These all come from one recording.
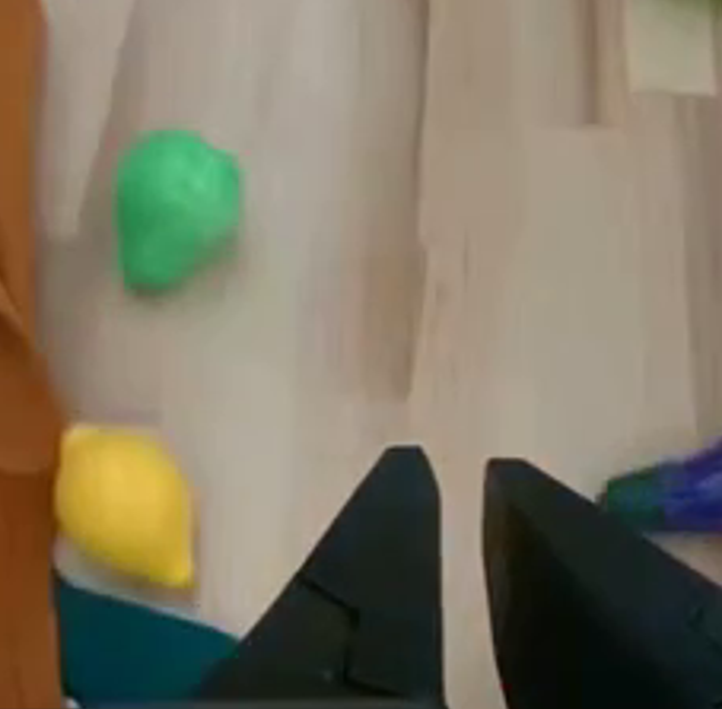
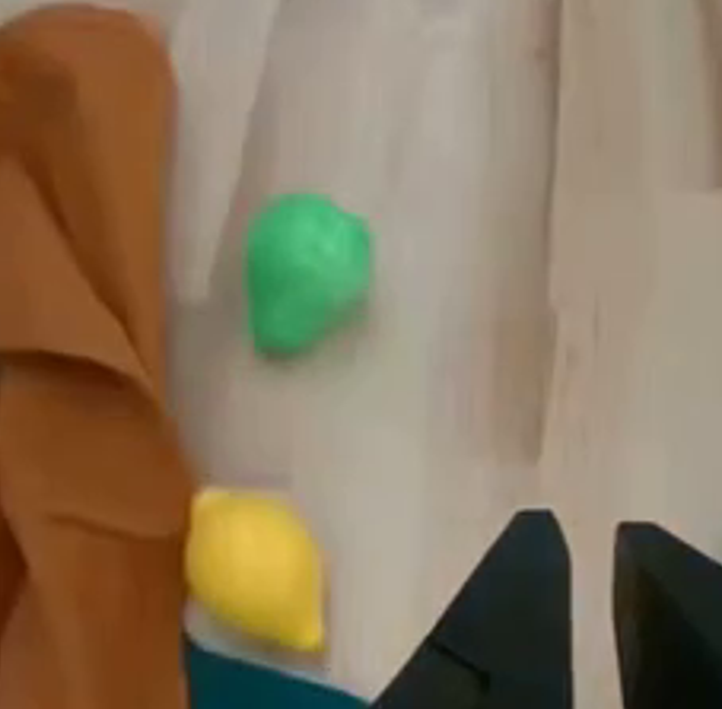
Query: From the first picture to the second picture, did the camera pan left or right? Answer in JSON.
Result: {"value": "left"}
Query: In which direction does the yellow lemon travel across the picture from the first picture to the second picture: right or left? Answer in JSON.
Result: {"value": "right"}
